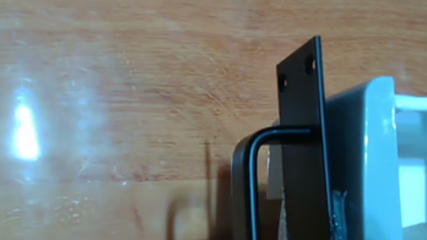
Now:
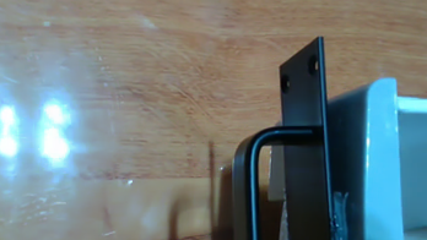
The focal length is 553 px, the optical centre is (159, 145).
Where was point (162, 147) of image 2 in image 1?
[190, 148]
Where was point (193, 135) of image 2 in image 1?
[220, 136]
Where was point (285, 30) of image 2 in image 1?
[308, 30]
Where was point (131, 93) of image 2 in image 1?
[159, 96]
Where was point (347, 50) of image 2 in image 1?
[369, 50]
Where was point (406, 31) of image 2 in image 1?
out of view
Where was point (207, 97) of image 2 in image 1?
[233, 98]
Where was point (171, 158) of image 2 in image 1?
[199, 159]
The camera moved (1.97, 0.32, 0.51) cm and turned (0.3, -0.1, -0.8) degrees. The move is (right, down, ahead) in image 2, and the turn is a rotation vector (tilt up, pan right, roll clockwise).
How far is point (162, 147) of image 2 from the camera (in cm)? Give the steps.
Same point in image 1: (190, 148)
Lens distortion: small
Without the rotation = (190, 148) rotated by (-0.3, 0.1, 0.8) degrees = (191, 151)
Disparity in x = 191 − 162 = 29 px
Pixels from centre = 191 − 159 = 32 px
Depth = (focal length × move right − pixels from centre × move ahead) ÷ disparity = (553 × 1.97 − 32 × 0.51) ÷ 29 = (1089.41 − 16.32) ÷ 29 = 1073.09 ÷ 29 = 37.0 cm
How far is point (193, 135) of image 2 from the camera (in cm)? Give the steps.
Same point in image 1: (220, 136)
Lens distortion: small
Without the rotation = (220, 136) rotated by (-0.3, 0.1, 0.8) degrees = (221, 140)
Disparity in x = 221 − 193 = 28 px
Pixels from centre = 221 − 159 = 62 px
Depth = (focal length × move right − pixels from centre × move ahead) ÷ disparity = (553 × 1.97 − 62 × 0.51) ÷ 28 = (1089.41 − 31.62) ÷ 28 = 1057.79 ÷ 28 = 37.8 cm
